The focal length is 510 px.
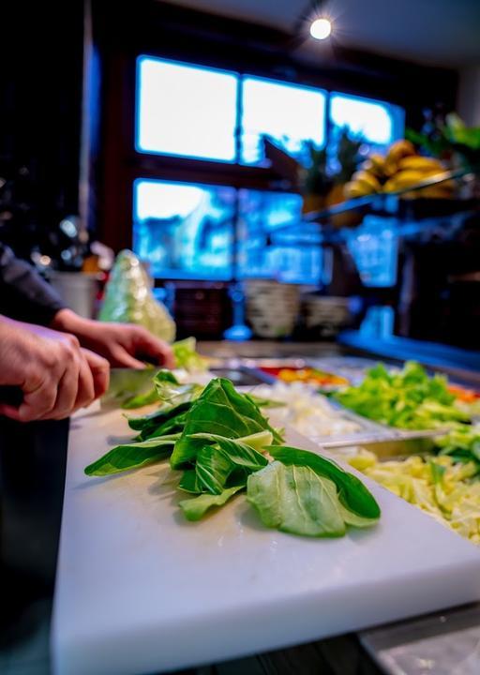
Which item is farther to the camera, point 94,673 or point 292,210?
point 292,210

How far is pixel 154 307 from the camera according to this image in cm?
206

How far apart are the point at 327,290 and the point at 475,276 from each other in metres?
0.87

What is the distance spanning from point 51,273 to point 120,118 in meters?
1.69

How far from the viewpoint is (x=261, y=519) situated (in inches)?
22.9

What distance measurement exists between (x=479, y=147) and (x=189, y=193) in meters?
2.28

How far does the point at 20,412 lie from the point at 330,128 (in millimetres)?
3623

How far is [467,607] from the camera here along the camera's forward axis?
529mm

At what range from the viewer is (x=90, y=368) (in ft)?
3.01

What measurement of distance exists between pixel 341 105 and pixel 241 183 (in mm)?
1064

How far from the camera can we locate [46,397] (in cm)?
80

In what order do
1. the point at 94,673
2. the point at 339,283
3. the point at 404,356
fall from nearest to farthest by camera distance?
1. the point at 94,673
2. the point at 404,356
3. the point at 339,283

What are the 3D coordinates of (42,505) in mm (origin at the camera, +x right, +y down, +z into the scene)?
(-645, 550, 1662)

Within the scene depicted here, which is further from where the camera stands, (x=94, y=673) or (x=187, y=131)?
(x=187, y=131)

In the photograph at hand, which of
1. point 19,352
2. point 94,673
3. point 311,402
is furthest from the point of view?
point 311,402

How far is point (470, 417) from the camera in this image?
1421 mm

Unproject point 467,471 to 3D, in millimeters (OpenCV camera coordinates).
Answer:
(464, 273, 1037)

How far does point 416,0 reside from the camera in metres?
3.05

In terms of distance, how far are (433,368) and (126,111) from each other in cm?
250

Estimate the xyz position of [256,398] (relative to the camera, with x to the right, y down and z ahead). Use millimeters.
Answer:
(36, 134, 1108)

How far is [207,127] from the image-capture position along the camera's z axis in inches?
139

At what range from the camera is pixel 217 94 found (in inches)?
140

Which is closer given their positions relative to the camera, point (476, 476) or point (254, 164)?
point (476, 476)
